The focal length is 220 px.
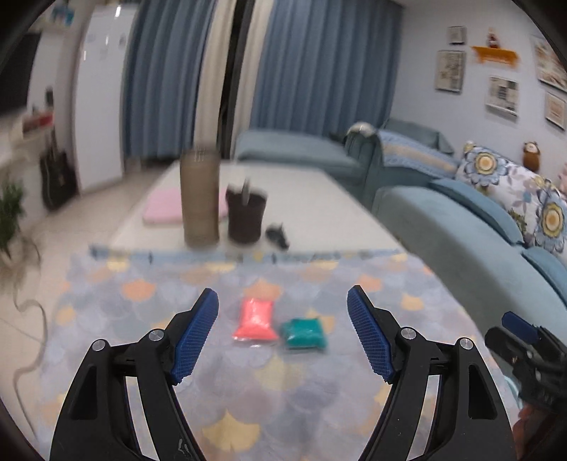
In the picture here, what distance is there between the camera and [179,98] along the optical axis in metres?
1.532

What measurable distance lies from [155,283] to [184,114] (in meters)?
1.940

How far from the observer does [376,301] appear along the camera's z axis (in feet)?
1.106

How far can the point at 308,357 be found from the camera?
0.240m

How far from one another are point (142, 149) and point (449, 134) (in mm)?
2795

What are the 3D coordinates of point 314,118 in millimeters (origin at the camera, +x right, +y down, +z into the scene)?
(307, -1153, 1939)

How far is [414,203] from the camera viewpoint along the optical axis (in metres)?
0.826

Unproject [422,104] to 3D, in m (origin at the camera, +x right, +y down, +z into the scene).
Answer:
(1.345, -1.270, 1.521)

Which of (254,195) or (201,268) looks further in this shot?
(254,195)

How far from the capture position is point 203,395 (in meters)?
0.176

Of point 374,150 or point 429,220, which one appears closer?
point 429,220

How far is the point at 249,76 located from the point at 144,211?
181.1 centimetres

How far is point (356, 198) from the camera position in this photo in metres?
1.253

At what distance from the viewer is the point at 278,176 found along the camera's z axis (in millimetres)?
850

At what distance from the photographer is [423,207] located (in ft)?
2.575

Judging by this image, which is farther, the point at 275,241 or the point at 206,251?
the point at 275,241

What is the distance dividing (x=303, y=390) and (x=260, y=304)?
0.125 meters

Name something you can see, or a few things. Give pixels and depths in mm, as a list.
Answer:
- pink packet [254,320]: 256 mm
- teal packet [305,333]: 245 mm
- patterned cloth [248,390]: 193 mm
- blue sofa [461,255]: 570 mm
- tall tan cylinder [199,199]: 343 mm
- dark cup [246,218]: 398 mm
